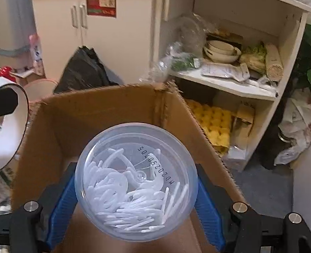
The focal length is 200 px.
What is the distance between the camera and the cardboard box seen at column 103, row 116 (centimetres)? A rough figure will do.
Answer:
34 cm or so.
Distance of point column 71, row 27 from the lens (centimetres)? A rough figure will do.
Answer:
Roughly 77 cm.
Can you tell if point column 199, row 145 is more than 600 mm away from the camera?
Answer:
no
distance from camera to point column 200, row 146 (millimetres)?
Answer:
Its depth is about 260 mm.
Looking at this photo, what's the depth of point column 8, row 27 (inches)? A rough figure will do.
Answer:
It's 31 in away.
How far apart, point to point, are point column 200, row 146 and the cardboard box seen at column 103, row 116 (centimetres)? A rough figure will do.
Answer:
About 17 cm, straight-line.
